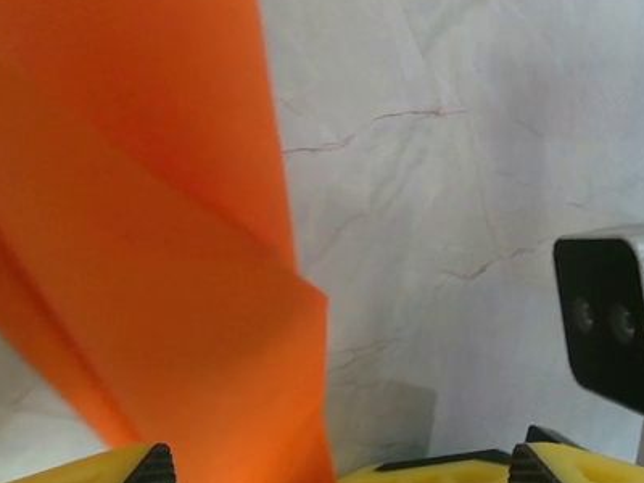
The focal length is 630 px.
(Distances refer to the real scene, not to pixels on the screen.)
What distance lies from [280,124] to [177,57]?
28 mm

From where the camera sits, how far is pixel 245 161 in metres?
0.127

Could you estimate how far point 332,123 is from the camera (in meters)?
0.144

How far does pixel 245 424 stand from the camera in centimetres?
13.1

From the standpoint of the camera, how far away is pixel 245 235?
12.9 centimetres

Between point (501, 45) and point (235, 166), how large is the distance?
0.106m

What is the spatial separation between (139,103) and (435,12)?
0.298ft

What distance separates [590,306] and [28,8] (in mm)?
138

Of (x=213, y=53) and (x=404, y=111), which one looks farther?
(x=404, y=111)

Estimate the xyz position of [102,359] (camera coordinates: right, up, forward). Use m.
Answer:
(-0.038, -0.020, 0.110)

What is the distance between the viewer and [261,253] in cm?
13.2

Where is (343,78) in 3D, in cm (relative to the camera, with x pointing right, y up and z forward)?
(0.5, 3.8, 14.5)

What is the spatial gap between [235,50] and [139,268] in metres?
0.045

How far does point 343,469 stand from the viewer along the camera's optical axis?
0.532 ft

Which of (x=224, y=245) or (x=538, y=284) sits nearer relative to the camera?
(x=224, y=245)

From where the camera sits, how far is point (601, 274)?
0.493 ft

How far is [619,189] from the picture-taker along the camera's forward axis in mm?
267

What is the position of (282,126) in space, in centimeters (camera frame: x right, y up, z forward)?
(-0.8, 2.4, 13.4)

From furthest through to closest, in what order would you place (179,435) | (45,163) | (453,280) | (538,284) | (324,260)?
(538,284), (453,280), (324,260), (179,435), (45,163)

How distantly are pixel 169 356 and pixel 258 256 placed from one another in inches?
1.06

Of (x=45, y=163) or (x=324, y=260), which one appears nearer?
(x=45, y=163)

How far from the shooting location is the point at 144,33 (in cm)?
10.8

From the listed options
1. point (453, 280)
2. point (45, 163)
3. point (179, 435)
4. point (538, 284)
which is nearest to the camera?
point (45, 163)
